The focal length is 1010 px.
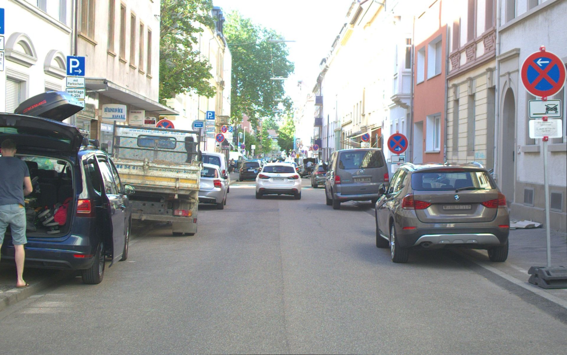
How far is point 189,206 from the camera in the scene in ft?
67.1

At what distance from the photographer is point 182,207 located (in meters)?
20.4

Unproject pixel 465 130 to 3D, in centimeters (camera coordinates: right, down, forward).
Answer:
(614, -144, 3383)

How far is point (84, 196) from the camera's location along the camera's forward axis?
11936mm

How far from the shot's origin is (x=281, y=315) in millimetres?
9942

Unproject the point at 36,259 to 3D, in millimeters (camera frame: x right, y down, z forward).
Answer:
(-2830, 976, 11684)

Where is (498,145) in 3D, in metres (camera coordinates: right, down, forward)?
(6.05, -0.77, 28.28)

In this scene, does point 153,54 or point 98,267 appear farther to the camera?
point 153,54

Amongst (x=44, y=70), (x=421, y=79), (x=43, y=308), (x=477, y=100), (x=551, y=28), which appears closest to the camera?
(x=43, y=308)

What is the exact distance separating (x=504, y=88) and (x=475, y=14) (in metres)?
4.43

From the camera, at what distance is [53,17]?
1023 inches

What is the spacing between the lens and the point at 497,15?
28368 mm

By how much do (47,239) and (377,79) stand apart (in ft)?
181

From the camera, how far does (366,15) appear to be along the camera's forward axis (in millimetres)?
73885

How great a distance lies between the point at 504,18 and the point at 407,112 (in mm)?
20689

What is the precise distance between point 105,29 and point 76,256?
2281cm

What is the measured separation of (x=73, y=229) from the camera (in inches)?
479

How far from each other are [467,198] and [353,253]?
8.88ft

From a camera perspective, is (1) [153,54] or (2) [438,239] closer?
(2) [438,239]

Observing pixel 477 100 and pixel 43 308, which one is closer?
pixel 43 308

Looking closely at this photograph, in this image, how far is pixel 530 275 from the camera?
46.1ft

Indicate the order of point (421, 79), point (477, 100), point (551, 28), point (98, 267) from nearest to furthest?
point (98, 267), point (551, 28), point (477, 100), point (421, 79)

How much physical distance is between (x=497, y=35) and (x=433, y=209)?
14.1 m
